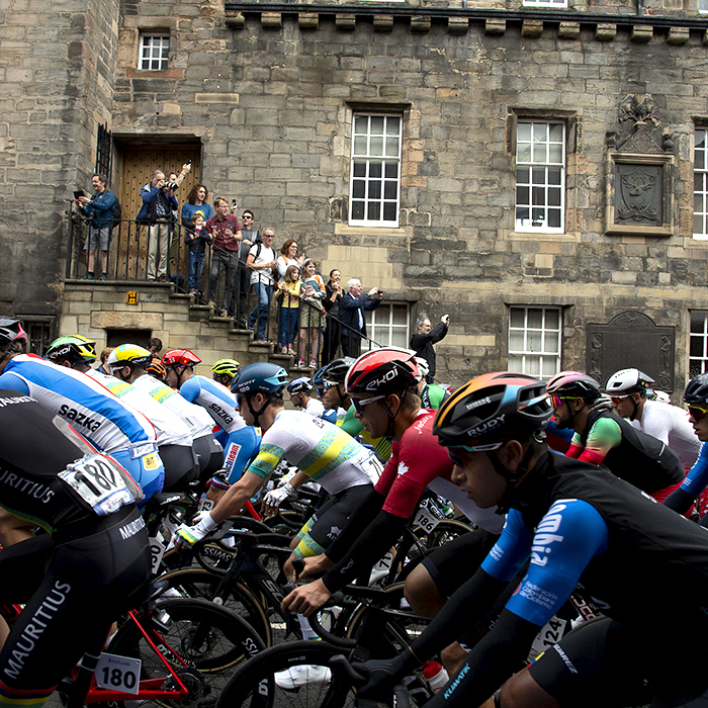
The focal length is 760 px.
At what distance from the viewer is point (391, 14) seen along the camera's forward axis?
672 inches

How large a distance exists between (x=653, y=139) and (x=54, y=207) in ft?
43.4

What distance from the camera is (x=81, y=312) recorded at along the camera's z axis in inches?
579

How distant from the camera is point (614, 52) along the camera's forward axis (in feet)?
57.0

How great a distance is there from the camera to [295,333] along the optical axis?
49.1 ft

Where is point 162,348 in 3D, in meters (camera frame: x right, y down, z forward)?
(-3.59, -0.10, 14.24)

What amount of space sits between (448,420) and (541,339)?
50.1 ft

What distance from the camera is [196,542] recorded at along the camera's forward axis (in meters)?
4.52

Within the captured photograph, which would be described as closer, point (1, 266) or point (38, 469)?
point (38, 469)

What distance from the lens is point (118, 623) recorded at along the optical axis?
4246mm

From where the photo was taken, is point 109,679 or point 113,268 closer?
point 109,679

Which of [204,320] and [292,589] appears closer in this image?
[292,589]

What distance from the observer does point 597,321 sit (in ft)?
55.9

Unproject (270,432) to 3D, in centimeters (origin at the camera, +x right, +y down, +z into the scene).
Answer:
(-54, 51, 491)

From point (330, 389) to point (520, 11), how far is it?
42.6 feet

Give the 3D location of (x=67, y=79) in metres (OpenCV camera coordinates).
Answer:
(-5.89, -5.64, 15.62)

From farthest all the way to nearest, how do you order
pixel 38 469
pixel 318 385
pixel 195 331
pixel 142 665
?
pixel 195 331 → pixel 318 385 → pixel 142 665 → pixel 38 469

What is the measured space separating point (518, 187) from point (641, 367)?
4.95 metres

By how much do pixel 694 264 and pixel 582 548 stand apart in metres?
16.7

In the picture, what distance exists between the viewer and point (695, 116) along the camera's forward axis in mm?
17438

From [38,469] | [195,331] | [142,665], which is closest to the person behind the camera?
[38,469]

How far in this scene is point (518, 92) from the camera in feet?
57.0

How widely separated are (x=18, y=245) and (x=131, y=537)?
45.7 ft
